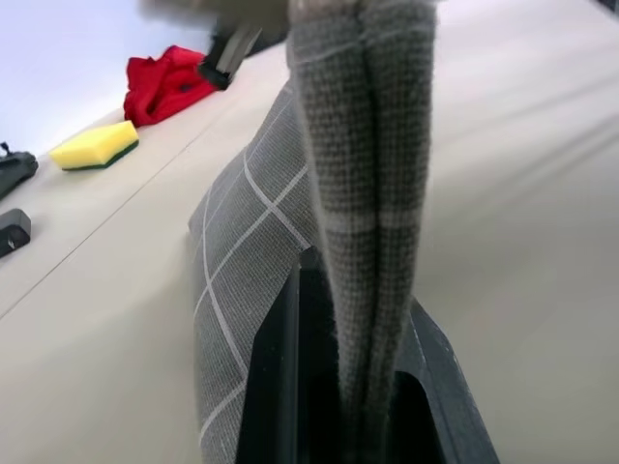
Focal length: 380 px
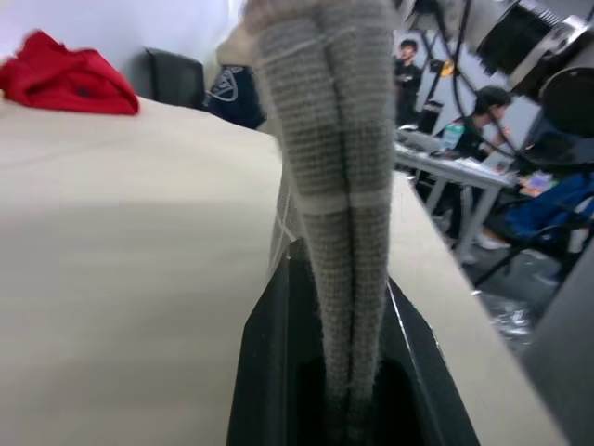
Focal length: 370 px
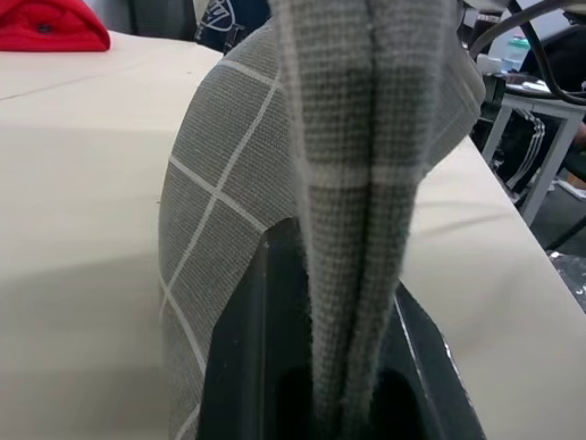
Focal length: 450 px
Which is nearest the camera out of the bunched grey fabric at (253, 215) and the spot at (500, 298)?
The bunched grey fabric at (253, 215)

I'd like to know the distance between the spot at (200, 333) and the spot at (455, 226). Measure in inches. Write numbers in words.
Ten inches

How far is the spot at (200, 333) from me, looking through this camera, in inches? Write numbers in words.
Four inches

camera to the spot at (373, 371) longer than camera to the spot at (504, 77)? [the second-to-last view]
No

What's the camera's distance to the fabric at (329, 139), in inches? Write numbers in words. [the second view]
Two inches

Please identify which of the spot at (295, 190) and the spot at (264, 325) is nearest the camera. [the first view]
The spot at (264, 325)

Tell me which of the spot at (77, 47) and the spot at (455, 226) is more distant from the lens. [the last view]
The spot at (77, 47)

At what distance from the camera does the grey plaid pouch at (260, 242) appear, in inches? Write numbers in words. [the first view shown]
Five inches

